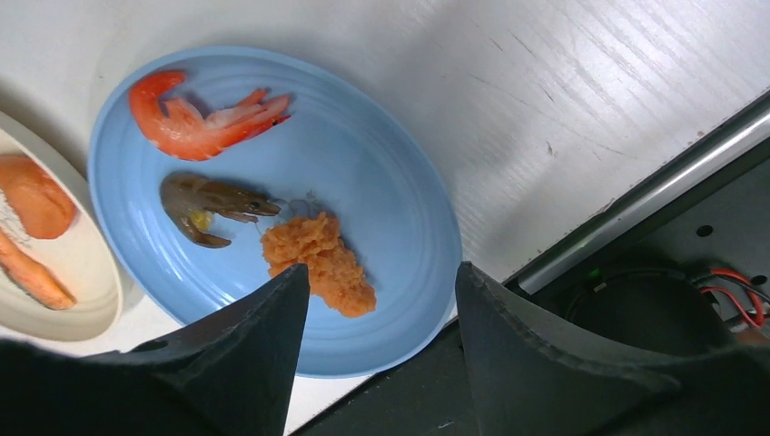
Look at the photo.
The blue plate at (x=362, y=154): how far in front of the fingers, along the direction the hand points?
approx. 6.7 cm
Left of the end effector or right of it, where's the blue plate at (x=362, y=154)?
left
